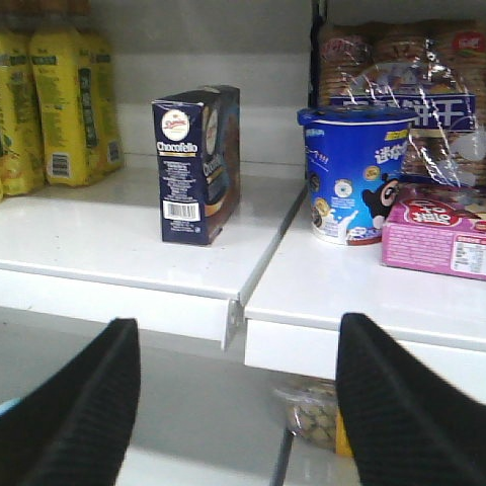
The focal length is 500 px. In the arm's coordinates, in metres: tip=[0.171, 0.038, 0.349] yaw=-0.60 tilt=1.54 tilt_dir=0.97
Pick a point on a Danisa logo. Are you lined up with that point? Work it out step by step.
Danisa logo: pixel (174, 124)
Where the gripper would land, going straight down: below the picture
Error right in the picture ≈ -0.046 m
Error up in the picture ≈ 0.294 m
Picture right, in the arm's axes = (cos(yaw), sin(yaw)) = (cos(-0.60), sin(-0.60)) = (0.825, -0.565)
Picture up, in the arm's axes = (-sin(yaw), cos(yaw)) = (0.565, 0.825)
Move = error right × picture right + error up × picture up = -0.046 × (0.825, -0.565) + 0.294 × (0.565, 0.825) = (0.128, 0.269) m
Goal = tip + move = (0.171, 0.038) + (0.128, 0.269) = (0.299, 0.307) m
Distance to move = √(0.128² + 0.269²) = 0.298 m
Lined up (within 0.02 m)? 0.298 ≥ 0.02, so no
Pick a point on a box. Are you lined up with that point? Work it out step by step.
Box: pixel (447, 230)
Where the gripper would land, going straight down: below the picture
Error right in the picture ≈ 0.154 m
Error up in the picture ≈ 0.230 m
Picture right, in the arm's axes = (cos(yaw), sin(yaw)) = (cos(-0.60), sin(-0.60)) = (0.825, -0.565)
Picture up, in the arm's axes = (-sin(yaw), cos(yaw)) = (0.565, 0.825)
Move = error right × picture right + error up × picture up = 0.154 × (0.825, -0.565) + 0.230 × (0.565, 0.825) = (0.257, 0.103) m
Goal = tip + move = (0.171, 0.038) + (0.257, 0.103) = (0.428, 0.141) m
Distance to move = √(0.257² + 0.103²) = 0.277 m
Lined up (within 0.02 m)? 0.277 ≥ 0.02, so no
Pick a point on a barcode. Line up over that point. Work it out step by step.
Barcode: pixel (179, 212)
Where the gripper would land, going straight down: below the picture
Error right in the picture ≈ -0.044 m
Error up in the picture ≈ 0.290 m
Picture right, in the arm's axes = (cos(yaw), sin(yaw)) = (cos(-0.60), sin(-0.60)) = (0.825, -0.565)
Picture up, in the arm's axes = (-sin(yaw), cos(yaw)) = (0.565, 0.825)
Move = error right × picture right + error up × picture up = -0.044 × (0.825, -0.565) + 0.290 × (0.565, 0.825) = (0.128, 0.264) m
Goal = tip + move = (0.171, 0.038) + (0.128, 0.264) = (0.299, 0.302) m
Distance to move = √(0.128² + 0.264²) = 0.293 m
Lined up already (within 0.02 m)? 0.293 ≥ 0.02, so no
